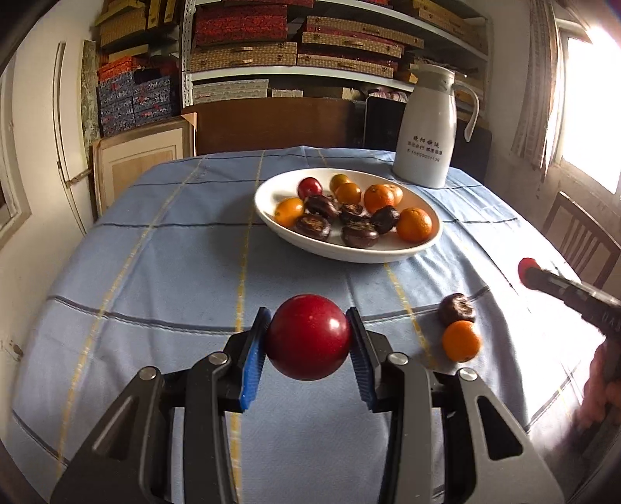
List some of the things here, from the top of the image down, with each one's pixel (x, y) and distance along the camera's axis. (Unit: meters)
- white thermos jug: [426, 140], 0.429 m
- small orange fruit: [338, 180], 0.362 m
- small orange fruit: [349, 192], 0.331 m
- small orange fruit: [397, 192], 0.347 m
- small orange fruit: [377, 197], 0.314 m
- dark brown water chestnut: [320, 204], 0.280 m
- small orange fruit: [287, 211], 0.274 m
- dark brown water chestnut: [349, 213], 0.293 m
- dark brown water chestnut: [385, 218], 0.273 m
- small orange fruit: [414, 225], 0.262 m
- dark brown water chestnut: [315, 226], 0.259 m
- dark brown water chestnut: [362, 235], 0.253 m
- white plate: [389, 247], 0.273 m
- dark brown water chestnut: [455, 307], 0.190 m
- small orange fruit: [460, 342], 0.152 m

